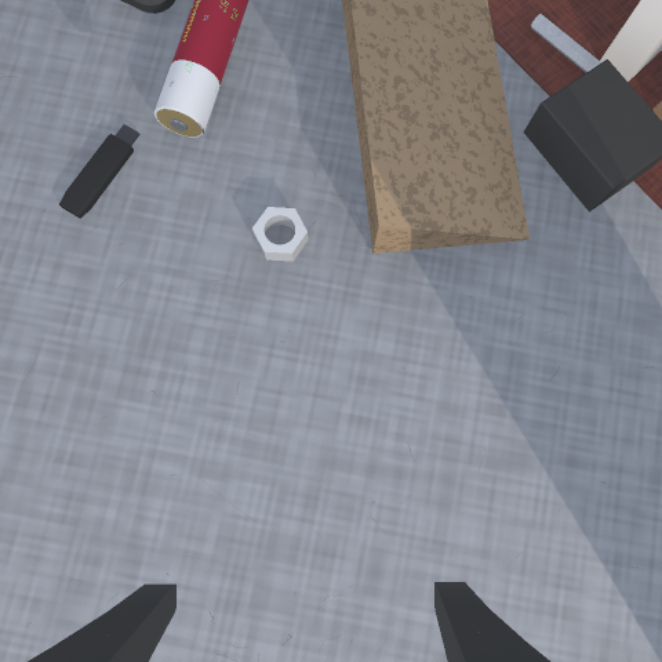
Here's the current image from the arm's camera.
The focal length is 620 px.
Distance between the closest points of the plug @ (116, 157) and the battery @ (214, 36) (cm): 1.0
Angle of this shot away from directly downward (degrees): 12
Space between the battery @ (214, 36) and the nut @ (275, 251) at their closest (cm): 4.3
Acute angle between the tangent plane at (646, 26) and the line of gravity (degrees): 0
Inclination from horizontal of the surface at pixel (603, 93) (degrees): 0
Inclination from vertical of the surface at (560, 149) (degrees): 0
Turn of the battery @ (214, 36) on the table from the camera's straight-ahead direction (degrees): 12
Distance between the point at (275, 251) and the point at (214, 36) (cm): 9.4
